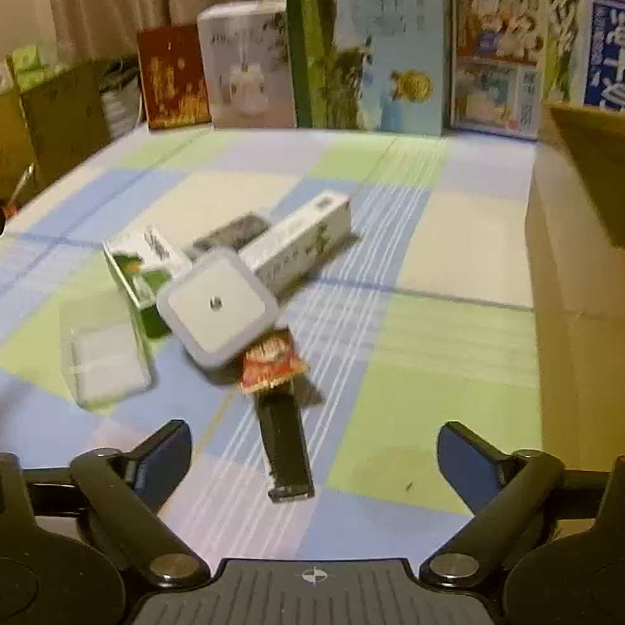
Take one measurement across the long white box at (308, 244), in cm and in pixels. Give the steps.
Physical size ≈ 4.9 cm
Opposite edges: (284, 217), (323, 261)
Size in pixels = √((323 − 284)² + (261 − 217)²) = 59 px
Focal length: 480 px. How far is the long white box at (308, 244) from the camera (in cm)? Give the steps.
Distance = focal length × physical size / size in pixels = 480 × 4.9 / 59 = 39.9 cm
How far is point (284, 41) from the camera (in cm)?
56.3
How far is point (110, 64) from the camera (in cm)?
140.1
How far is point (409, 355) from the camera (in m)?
0.311
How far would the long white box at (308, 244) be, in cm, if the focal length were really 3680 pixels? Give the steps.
Distance = focal length × physical size / size in pixels = 3680 × 4.9 / 59 = 305.6 cm
